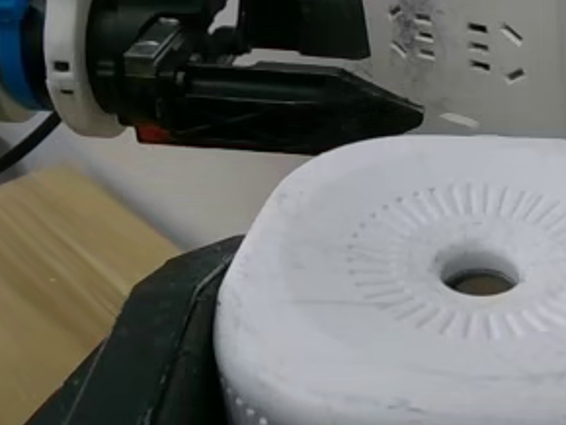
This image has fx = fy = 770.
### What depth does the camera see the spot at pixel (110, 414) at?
about 6.7 centimeters

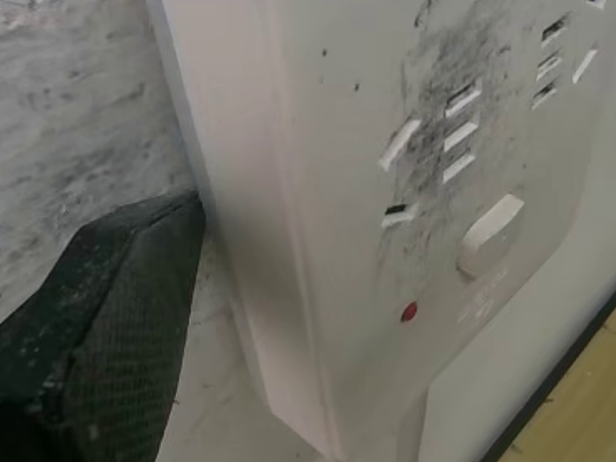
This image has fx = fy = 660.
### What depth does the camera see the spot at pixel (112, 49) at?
about 9.4 centimeters

